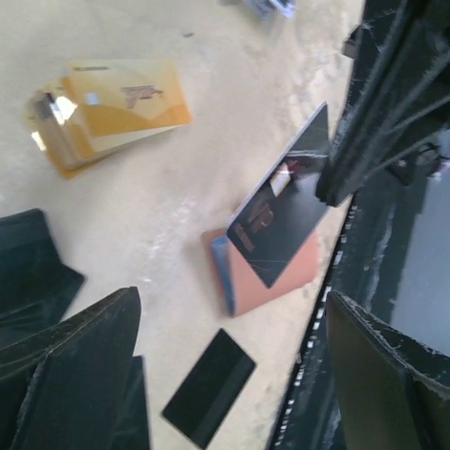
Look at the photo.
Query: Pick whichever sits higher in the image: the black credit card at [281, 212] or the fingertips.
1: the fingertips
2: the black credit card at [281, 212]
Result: 2
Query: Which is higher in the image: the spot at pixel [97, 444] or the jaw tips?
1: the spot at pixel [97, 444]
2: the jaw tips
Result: 2
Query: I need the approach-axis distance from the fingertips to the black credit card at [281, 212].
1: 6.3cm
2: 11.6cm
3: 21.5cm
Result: 1
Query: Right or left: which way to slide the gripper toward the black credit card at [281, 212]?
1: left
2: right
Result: 2
